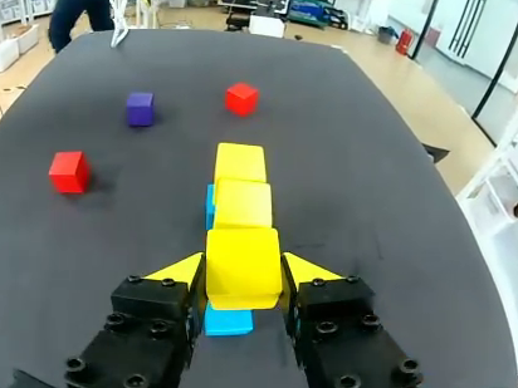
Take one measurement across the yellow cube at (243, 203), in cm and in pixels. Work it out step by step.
Physical span ≈ 2.9 cm
Endpoints: (216, 203), (270, 203)
Span in the image = 270 - 216 = 54 px
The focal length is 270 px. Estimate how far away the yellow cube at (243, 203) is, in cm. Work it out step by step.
Depth = focal length * physical span / span in the image = 270 * 2.9 / 54 = 14.5 cm
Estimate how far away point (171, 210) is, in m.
0.231
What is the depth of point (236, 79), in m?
0.416
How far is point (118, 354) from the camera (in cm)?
4.7
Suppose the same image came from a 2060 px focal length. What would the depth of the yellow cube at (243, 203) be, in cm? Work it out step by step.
Depth = focal length * physical span / span in the image = 2060 * 2.9 / 54 = 110.6 cm
